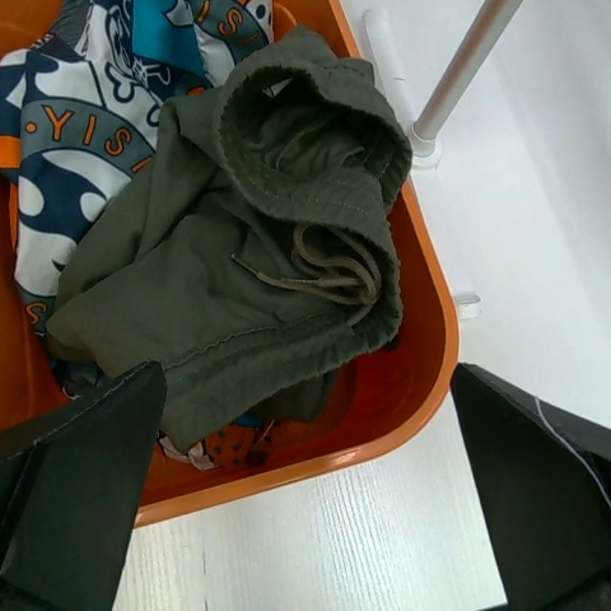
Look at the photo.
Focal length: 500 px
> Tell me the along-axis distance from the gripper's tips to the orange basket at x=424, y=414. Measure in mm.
46 mm
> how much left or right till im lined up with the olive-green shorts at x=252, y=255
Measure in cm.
left 4.0 cm
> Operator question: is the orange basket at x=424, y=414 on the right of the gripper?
yes
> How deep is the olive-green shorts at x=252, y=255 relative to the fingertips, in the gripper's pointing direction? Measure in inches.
5.8 in
